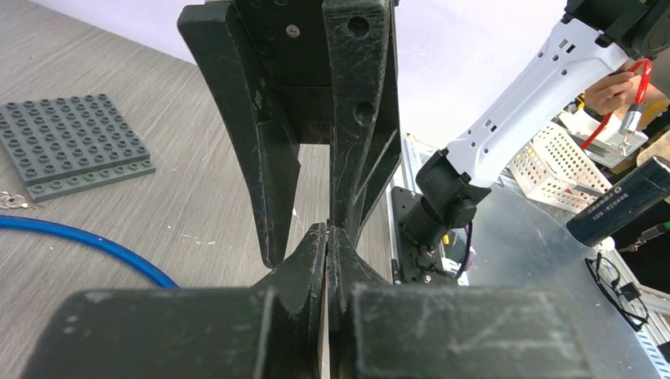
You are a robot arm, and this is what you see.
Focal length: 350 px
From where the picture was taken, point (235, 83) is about 14.6 cm away.
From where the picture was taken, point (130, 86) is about 55.0 cm away.
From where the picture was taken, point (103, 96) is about 47.6 cm away.
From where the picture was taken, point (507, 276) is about 58.1 cm away.
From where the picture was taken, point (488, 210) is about 70.6 cm away.
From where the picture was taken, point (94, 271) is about 33.9 cm away.
